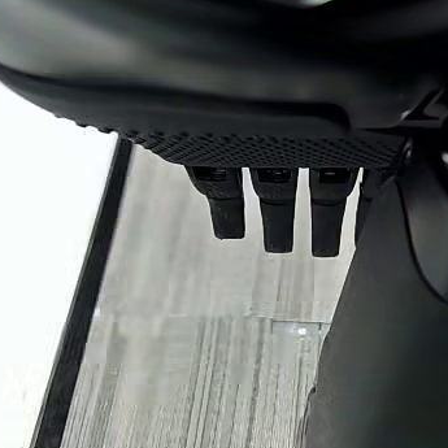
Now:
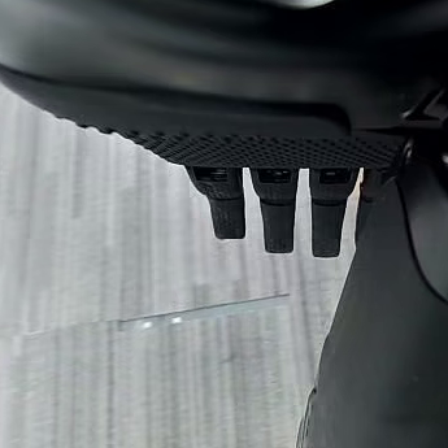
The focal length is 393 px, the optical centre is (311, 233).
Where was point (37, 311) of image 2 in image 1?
[179, 290]
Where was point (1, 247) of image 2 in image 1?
[150, 216]
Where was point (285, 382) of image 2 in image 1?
out of view
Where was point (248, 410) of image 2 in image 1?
out of view
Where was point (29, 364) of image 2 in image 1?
[165, 347]
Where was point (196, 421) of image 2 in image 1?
out of view
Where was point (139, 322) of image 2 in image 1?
[291, 327]
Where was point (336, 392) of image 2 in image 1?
on the gripper
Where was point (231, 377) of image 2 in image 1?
hidden
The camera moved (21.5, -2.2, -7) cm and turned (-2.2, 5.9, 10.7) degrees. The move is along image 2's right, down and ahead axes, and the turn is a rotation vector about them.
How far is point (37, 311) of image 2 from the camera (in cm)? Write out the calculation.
Same point in image 1: (179, 290)
Lens distortion: small
With the camera's turn undone = (179, 290) rotated by (2.2, -5.9, -10.7) degrees = (146, 305)
Disparity in x = 146 - 37 = 109 px
Pixels from centre = 146 - 311 = -165 px
Depth = (focal length · move right - pixels from centre · move ahead) / disparity = (393 · 21.5 - (-165) · (-7)) / 109 = (8449.5 - 1155) / 109 = 7294.5 / 109 = 66.9 cm
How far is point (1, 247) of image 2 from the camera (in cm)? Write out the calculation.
Same point in image 1: (150, 216)
Lens distortion: small
With the camera's turn undone = (150, 216) rotated by (2.2, -5.9, -10.7) degrees = (99, 235)
Disparity in x = 99 - 1 = 98 px
Pixels from centre = 99 - 311 = -212 px
Depth = (focal length · move right - pixels from centre · move ahead) / disparity = (393 · 21.5 - (-212) · (-7)) / 98 = (8449.5 - 1484) / 98 = 6965.5 / 98 = 71.1 cm
